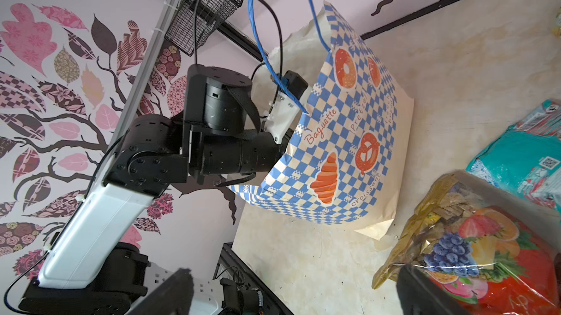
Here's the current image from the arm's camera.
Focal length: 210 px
Prompt: Please say if the fruit-candy packet near (476,250) is on the left or right of the tool.
Response: right

Prompt: Please say if the blue-and-white checked paper bag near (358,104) is on the left or right of the tool.
Response: right

Prompt: Question for the scene: gripper goes 100 mm ahead in its facing direction — is the blue-and-white checked paper bag still beyond it? (Y/N)
Response: Y

Prompt: What distance along the pointing axis separates the jaws from the fruit-candy packet near (476,250) (millimeters)? Leave out the unit.
Response: 114

